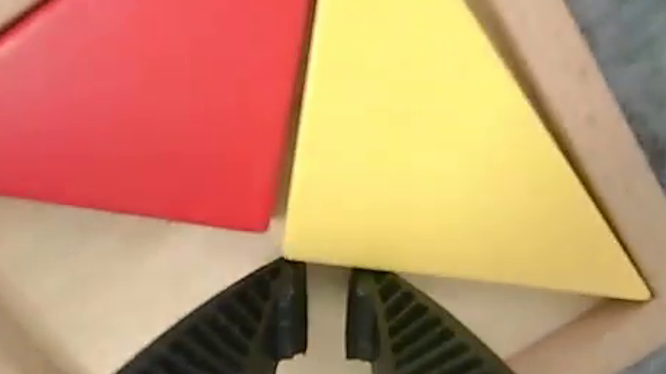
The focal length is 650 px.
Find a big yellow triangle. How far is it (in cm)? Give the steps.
Pixel: (428, 159)
Opposite edges: (288, 197), (503, 60)
Apparent span = √((503 - 288)² + (197 - 60)²) = 255 px
Physical span ≈ 4.2 cm
Depth = focal length · physical span / apparent span = 650 · 4.2 / 255 = 10.7 cm
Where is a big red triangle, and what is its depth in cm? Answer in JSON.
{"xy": [140, 88], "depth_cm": 10.2}
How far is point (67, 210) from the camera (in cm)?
11.5
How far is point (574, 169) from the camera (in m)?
0.12
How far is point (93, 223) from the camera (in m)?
0.12
